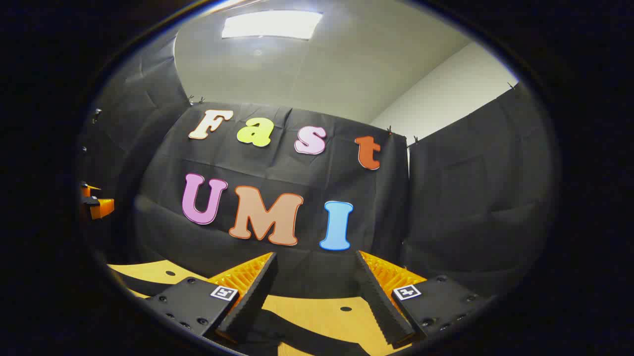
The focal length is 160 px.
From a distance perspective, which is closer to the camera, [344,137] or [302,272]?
[302,272]

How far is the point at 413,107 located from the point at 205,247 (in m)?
2.312

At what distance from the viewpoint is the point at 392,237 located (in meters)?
0.919

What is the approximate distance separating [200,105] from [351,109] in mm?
2024

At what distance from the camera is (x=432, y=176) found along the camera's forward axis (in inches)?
34.47

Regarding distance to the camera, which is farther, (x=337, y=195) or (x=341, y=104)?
(x=341, y=104)

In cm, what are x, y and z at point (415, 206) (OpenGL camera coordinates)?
(69.2, -10.3, -94.8)

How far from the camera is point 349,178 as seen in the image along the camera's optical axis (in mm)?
969

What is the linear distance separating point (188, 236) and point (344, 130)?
49.23 inches

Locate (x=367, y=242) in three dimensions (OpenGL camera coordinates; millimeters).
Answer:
(316, -320, -865)

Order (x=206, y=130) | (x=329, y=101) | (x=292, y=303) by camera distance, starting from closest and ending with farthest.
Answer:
(x=292, y=303)
(x=206, y=130)
(x=329, y=101)

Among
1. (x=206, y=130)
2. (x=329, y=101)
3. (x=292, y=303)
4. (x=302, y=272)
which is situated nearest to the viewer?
(x=292, y=303)

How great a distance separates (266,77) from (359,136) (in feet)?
5.258

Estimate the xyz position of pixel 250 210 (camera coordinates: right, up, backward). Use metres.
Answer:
(-0.320, -0.098, -0.795)

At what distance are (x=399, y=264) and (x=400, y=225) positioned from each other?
30.8 cm

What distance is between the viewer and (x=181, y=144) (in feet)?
2.676

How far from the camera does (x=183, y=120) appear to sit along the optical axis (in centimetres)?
85.0

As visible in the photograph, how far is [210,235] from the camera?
2.311 feet

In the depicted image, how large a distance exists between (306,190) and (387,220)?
1.766 feet

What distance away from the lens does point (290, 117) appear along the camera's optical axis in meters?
1.030

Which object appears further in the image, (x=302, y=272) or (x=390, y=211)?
(x=390, y=211)

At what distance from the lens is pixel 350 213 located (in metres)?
0.906

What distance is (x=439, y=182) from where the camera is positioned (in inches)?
31.98
